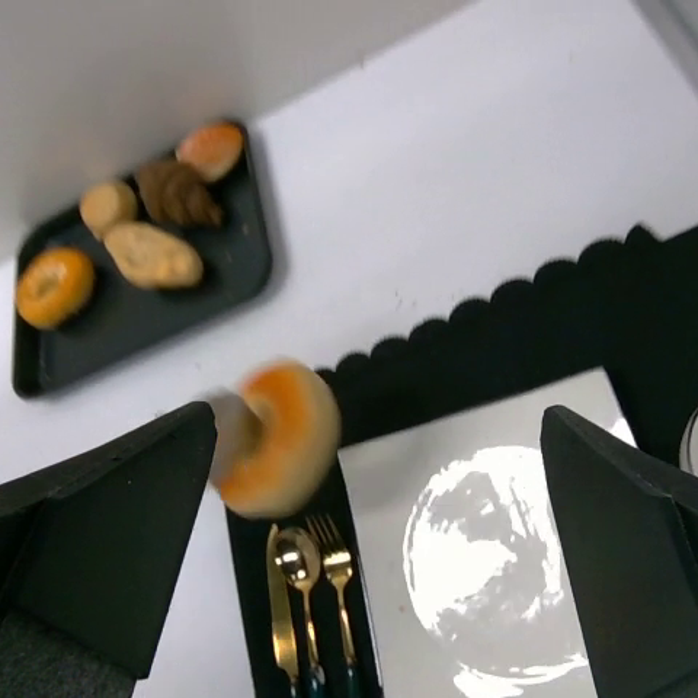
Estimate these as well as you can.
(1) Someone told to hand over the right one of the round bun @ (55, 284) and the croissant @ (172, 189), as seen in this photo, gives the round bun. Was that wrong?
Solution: yes
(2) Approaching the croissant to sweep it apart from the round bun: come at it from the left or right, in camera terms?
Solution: left
